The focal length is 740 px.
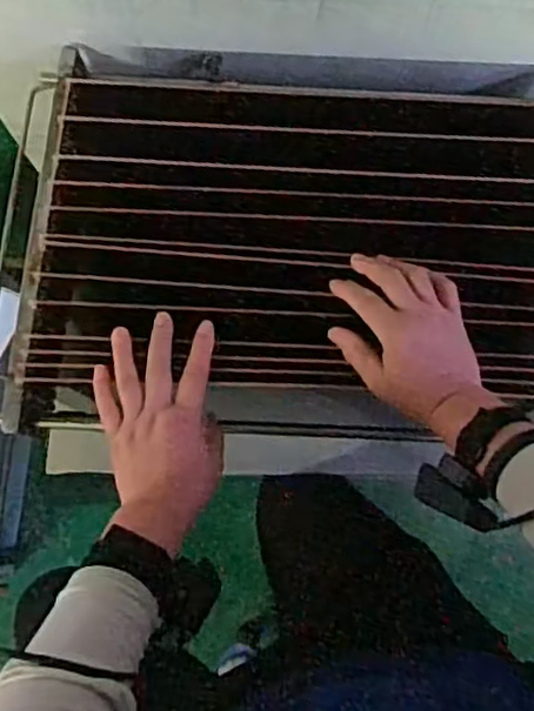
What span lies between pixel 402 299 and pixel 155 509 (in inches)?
11.13

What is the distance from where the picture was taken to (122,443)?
68.0cm

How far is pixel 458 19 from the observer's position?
0.780 m

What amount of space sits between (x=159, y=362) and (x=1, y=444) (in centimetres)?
72.9

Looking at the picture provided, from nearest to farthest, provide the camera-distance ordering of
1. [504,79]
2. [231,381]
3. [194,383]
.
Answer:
[194,383]
[231,381]
[504,79]

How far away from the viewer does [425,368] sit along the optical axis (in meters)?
0.644

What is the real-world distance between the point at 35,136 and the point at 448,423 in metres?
0.579

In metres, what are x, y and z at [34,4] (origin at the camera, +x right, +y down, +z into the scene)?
(-0.251, -0.380, 0.784)

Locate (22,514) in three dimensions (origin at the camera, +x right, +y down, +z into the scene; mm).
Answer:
(-472, 305, 1504)

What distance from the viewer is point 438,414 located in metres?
0.630

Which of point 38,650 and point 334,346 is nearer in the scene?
point 38,650

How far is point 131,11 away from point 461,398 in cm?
53.8

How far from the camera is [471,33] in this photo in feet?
2.644

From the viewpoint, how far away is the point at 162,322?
0.702 meters

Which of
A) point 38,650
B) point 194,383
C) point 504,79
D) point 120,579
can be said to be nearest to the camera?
point 38,650

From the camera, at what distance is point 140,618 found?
562mm

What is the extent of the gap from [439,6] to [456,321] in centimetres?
35.4

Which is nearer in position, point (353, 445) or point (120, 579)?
point (120, 579)

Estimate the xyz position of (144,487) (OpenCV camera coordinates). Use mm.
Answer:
(-104, 111, 653)

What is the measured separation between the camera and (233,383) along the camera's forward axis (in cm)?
76.8

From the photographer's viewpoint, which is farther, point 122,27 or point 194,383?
point 122,27

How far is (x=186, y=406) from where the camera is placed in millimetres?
677

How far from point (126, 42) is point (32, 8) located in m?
0.105
